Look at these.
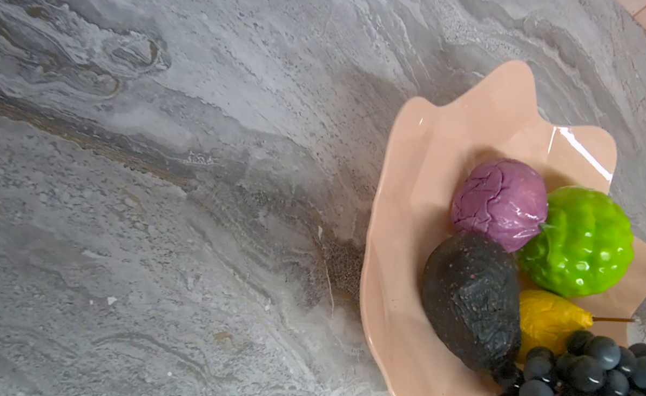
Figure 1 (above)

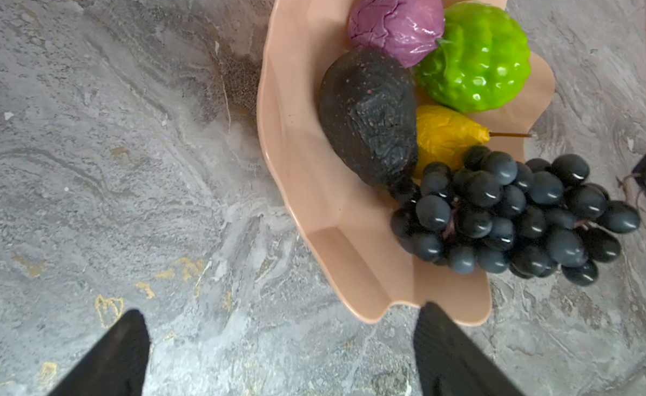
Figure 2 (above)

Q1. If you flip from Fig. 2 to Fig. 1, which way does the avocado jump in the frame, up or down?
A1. Down

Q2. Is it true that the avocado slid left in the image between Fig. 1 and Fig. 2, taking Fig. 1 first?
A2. Yes

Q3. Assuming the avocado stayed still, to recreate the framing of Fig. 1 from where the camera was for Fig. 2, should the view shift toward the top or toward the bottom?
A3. Toward the top

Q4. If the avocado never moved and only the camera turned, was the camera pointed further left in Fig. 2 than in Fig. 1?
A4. No

